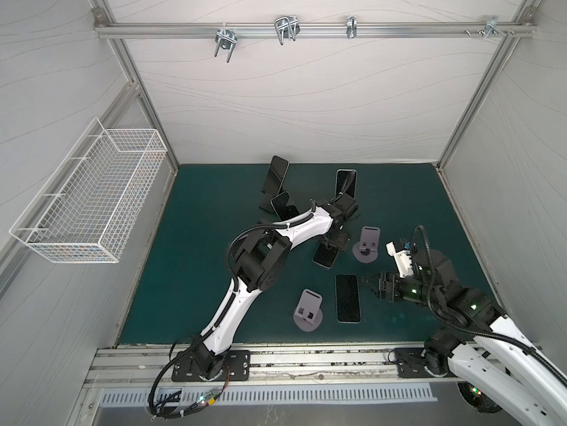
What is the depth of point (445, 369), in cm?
66.3
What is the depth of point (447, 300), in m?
0.566
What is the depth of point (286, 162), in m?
1.020
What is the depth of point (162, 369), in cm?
66.9
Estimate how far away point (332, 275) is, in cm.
90.8
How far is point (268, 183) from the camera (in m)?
1.055
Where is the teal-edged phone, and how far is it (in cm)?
(346, 313), 82.7 cm
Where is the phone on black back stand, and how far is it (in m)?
(275, 171), 1.387 m
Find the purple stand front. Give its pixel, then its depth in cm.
(308, 315), 78.3 cm
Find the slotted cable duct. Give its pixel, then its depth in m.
(412, 390), 0.725 m
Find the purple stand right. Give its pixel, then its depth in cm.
(366, 250), 91.8 cm
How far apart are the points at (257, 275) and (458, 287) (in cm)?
41.7
